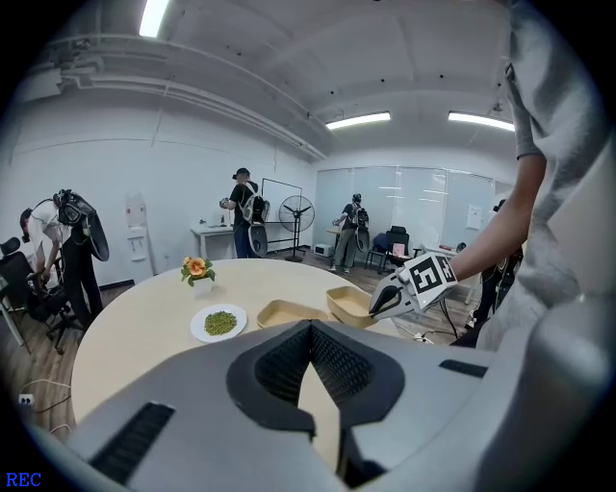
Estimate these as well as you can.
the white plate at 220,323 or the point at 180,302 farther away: The point at 180,302
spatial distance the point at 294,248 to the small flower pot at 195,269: 297 cm
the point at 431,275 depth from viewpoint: 20 cm
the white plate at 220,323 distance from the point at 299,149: 445 cm
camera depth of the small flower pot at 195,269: 40 cm
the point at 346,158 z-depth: 344 cm
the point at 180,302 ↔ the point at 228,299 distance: 17 cm
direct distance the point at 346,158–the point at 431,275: 415 cm
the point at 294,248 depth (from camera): 338 cm
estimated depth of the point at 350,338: 8 cm
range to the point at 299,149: 363 cm
